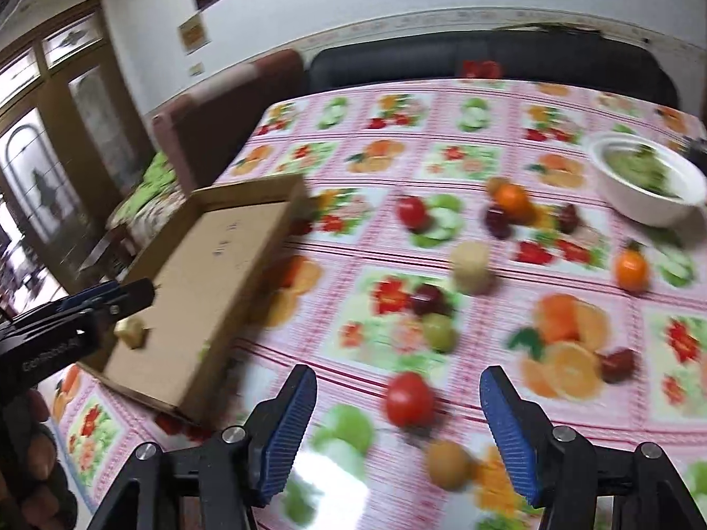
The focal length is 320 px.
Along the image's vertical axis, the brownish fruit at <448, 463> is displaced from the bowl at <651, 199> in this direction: down.
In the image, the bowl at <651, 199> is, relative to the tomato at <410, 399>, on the right.
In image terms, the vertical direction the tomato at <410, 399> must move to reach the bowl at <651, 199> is up.
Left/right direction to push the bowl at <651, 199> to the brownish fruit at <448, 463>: left.
